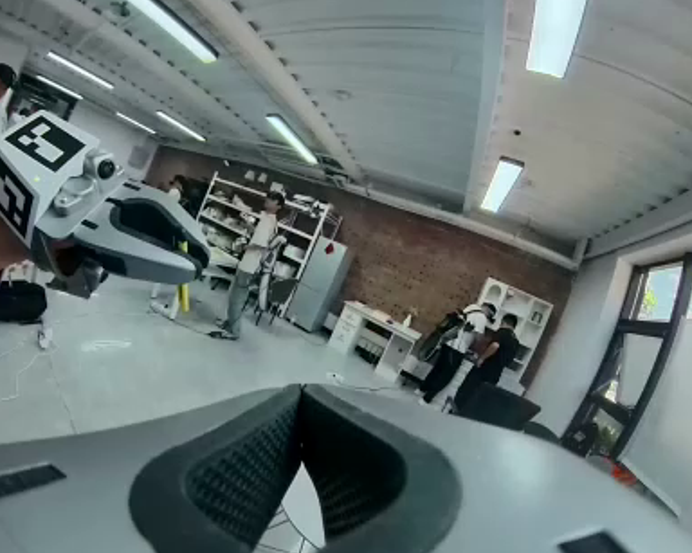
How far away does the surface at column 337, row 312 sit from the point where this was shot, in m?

About 5.40 m.

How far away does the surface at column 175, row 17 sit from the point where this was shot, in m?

About 1.47 m.

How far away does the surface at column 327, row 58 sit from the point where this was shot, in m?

About 2.25 m.

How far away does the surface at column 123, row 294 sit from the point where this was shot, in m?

About 2.83 m.

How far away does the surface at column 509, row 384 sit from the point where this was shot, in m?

About 4.02 m.

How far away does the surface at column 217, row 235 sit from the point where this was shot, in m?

About 5.57 m.

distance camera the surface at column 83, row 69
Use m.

About 2.84 m.

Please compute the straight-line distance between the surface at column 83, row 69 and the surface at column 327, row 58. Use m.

About 5.09 m.

